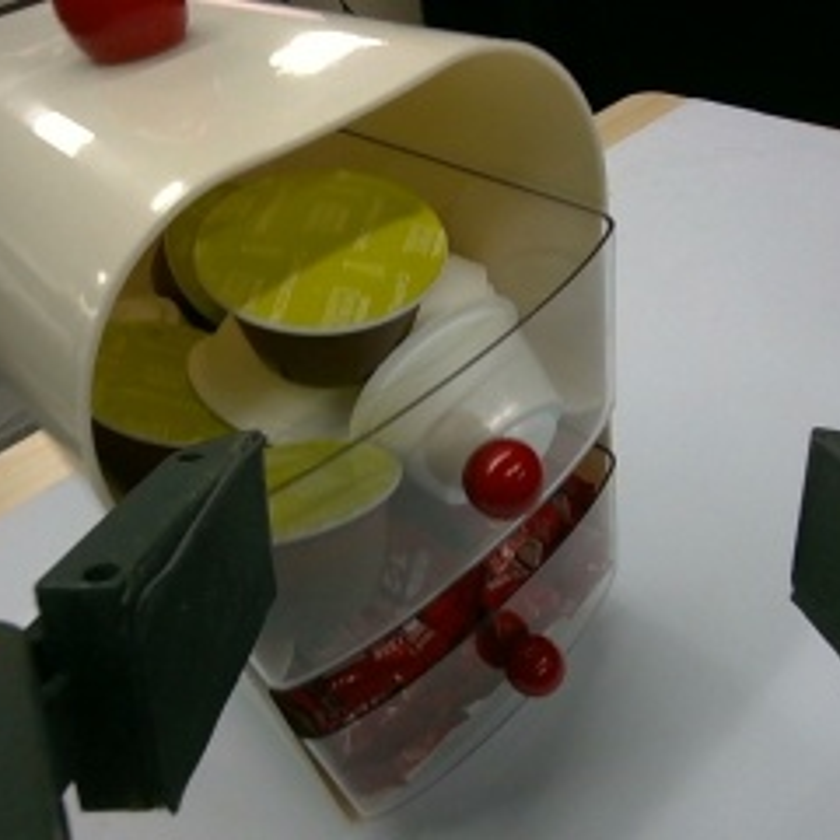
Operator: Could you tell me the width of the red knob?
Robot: 0.7 inches
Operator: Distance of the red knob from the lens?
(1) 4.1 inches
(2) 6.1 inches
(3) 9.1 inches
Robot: 2
